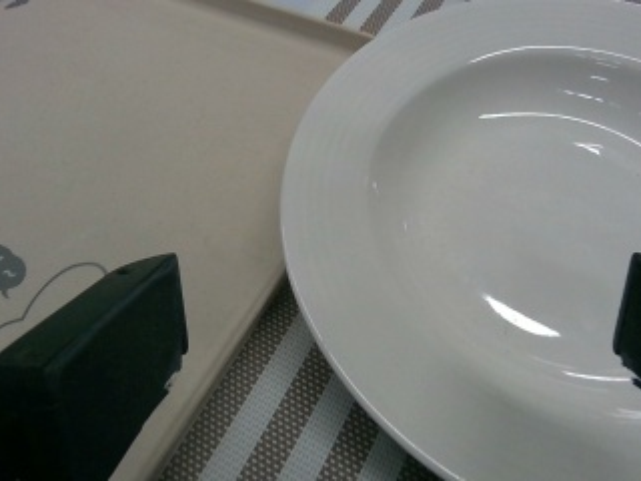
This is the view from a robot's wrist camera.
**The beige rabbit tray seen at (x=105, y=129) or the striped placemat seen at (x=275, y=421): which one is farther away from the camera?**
beige rabbit tray

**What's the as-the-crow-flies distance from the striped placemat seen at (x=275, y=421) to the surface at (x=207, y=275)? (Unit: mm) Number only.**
63

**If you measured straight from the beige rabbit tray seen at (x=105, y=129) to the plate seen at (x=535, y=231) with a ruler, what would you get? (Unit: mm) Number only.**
204

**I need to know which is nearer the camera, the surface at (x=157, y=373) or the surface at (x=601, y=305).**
surface at (x=157, y=373)

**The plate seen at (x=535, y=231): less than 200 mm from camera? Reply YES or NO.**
YES

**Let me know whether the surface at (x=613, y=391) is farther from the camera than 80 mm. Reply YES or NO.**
YES

